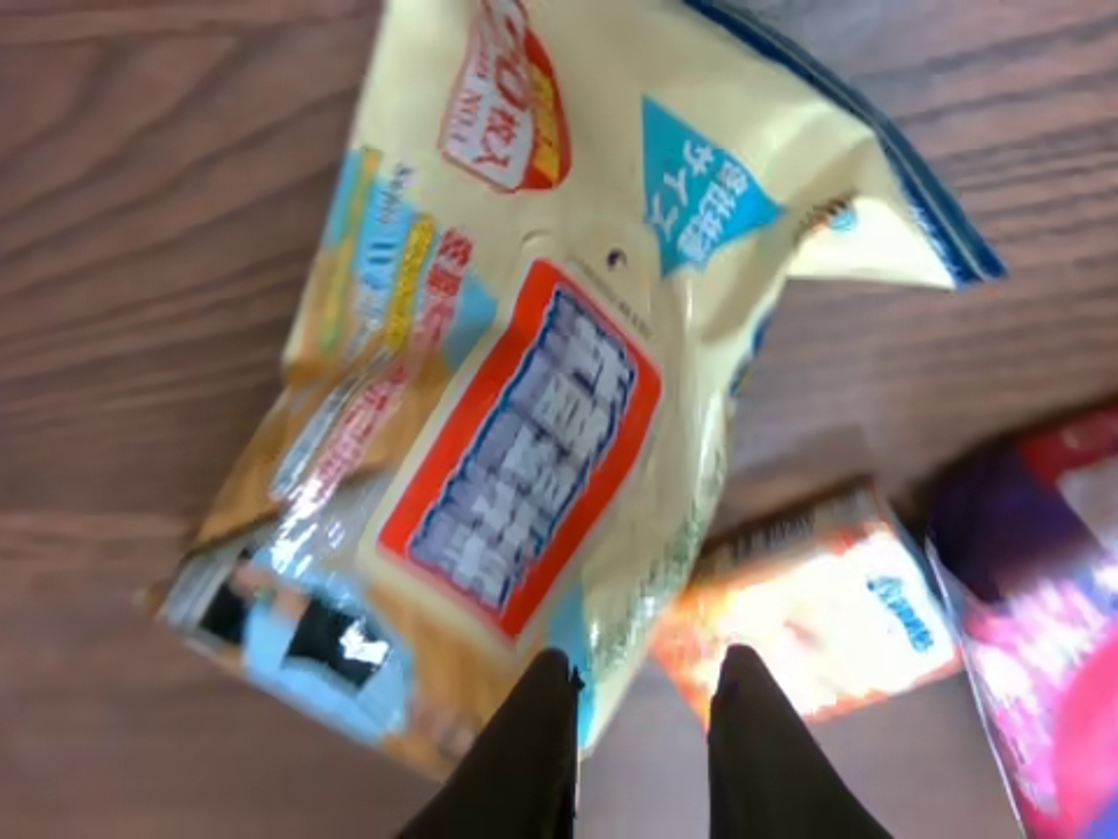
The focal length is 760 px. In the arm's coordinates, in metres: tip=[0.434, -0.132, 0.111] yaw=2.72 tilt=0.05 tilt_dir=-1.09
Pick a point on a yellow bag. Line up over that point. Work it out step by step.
Yellow bag: at (618, 161)
Where the gripper would land: (639, 457)
Offset right in the picture ≈ -0.005 m
Offset up in the picture ≈ 0.057 m
Picture right, in the arm's axes = (cos(yaw), sin(yaw)) = (cos(2.72), sin(2.72)) = (-0.912, 0.409)
Picture up, in the arm's axes = (-sin(yaw), cos(yaw)) = (-0.409, -0.912)
Move = offset right × picture right + offset up × picture up = -0.005 × (-0.912, 0.409) + 0.057 × (-0.409, -0.912) = (-0.019, -0.054) m
Goal = tip + move = (0.434, -0.132) + (-0.019, -0.054) = (0.415, -0.186) m
Length of the move = √((-0.019)² + (-0.054)²) = 0.057 m
Lined up to begin with (within 0.02 m)? 0.057 ≥ 0.02, so no
